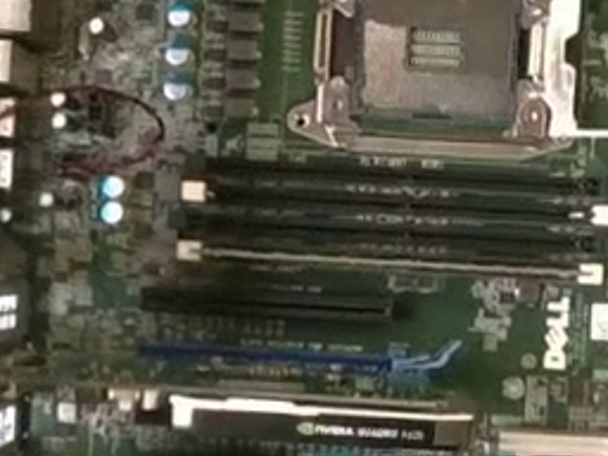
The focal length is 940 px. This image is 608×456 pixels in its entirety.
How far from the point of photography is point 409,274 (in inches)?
13.36

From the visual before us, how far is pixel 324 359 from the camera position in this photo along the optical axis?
339mm

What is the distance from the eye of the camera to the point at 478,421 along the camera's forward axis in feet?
1.10

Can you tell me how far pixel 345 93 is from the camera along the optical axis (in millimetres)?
340

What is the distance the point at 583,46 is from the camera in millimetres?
337

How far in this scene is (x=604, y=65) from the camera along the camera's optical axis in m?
0.34

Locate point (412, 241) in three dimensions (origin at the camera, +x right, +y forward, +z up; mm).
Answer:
(39, 339, -5)

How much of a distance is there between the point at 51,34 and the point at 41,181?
52 mm

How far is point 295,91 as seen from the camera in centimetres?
34.4

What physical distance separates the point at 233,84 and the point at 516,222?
0.369 ft

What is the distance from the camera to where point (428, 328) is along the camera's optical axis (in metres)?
0.34

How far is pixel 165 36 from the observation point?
348mm

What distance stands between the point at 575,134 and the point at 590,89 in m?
0.03

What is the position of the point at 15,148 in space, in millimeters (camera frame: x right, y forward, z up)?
(-103, 345, 28)

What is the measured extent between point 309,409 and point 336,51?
137mm

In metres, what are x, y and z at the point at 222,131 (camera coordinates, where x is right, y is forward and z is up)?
(-0.029, 0.345, 0.034)

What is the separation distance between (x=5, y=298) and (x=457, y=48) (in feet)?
0.59
